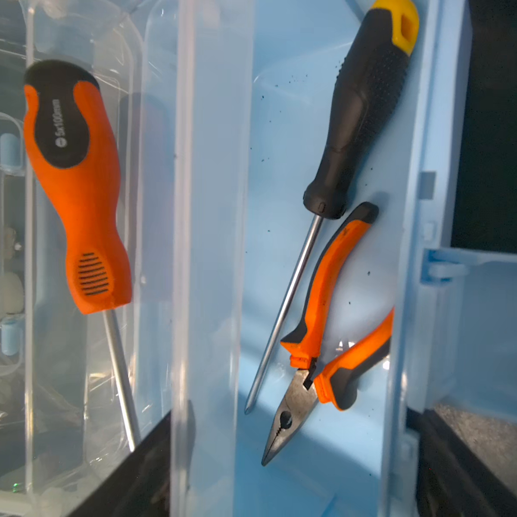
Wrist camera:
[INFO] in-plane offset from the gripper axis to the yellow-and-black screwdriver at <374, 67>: Right 3.9 centimetres, then up 10.1 centimetres.
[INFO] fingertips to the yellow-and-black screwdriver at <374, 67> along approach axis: 9.5 centimetres.
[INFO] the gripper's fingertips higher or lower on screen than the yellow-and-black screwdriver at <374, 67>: Lower.
